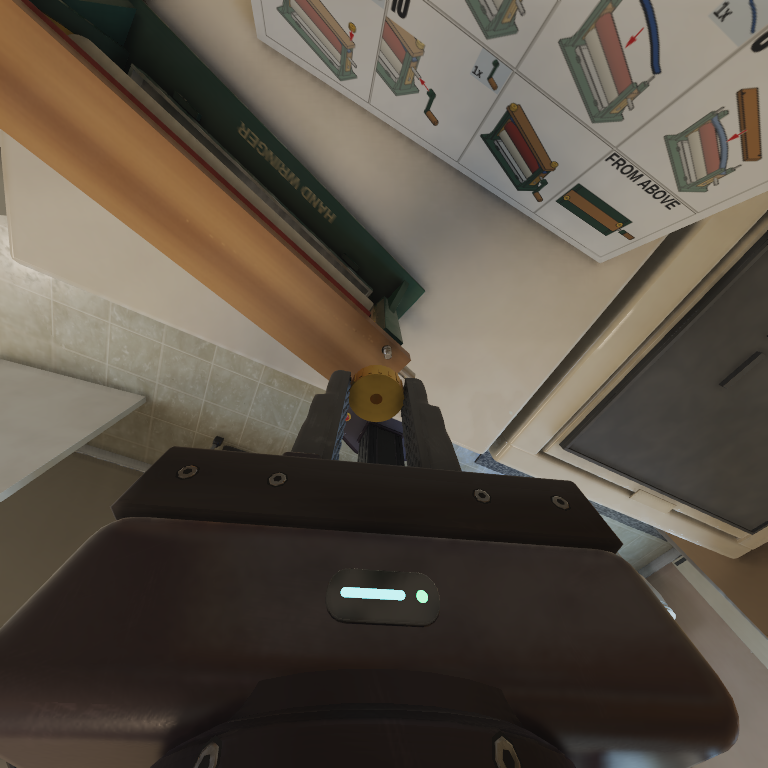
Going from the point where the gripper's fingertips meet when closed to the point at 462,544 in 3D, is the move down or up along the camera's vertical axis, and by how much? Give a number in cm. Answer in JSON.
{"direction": "down", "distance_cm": 3.0}

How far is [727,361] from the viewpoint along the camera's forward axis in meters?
0.398

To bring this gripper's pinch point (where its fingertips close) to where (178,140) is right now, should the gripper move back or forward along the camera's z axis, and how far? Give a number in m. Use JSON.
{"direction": "forward", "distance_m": 0.043}

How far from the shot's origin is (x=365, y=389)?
0.493 ft

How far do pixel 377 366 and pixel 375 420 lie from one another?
0.031 metres

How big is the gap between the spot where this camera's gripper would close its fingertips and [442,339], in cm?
25.0

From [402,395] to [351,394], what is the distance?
0.090 ft

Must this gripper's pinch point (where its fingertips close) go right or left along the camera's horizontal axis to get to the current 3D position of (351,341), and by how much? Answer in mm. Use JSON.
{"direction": "left", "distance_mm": 20}

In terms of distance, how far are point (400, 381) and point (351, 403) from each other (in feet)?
0.097

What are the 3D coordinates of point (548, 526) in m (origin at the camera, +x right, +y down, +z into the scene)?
(0.038, 0.033, 0.065)

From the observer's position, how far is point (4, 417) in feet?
3.650

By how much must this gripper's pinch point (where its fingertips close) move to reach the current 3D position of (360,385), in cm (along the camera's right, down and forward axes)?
(-0.8, -0.2, -1.5)

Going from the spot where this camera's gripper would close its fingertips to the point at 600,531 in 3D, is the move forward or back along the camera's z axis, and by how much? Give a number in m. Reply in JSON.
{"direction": "back", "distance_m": 0.098}

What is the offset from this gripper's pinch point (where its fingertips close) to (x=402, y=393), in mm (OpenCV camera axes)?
(14, 2, -12)

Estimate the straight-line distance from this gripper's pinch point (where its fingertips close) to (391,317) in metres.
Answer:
0.131

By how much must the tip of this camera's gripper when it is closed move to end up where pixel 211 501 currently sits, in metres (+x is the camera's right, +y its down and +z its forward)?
(-0.032, 0.022, -0.104)

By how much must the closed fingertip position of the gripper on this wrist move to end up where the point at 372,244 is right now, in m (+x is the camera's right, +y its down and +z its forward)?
(-0.009, -0.164, 0.161)

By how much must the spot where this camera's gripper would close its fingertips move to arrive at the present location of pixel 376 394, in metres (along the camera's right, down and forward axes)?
(0.000, 0.003, 0.001)

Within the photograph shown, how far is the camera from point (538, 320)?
379mm

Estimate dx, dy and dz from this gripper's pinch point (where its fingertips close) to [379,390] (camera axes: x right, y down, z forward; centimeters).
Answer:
(0.2, 0.0, -1.3)
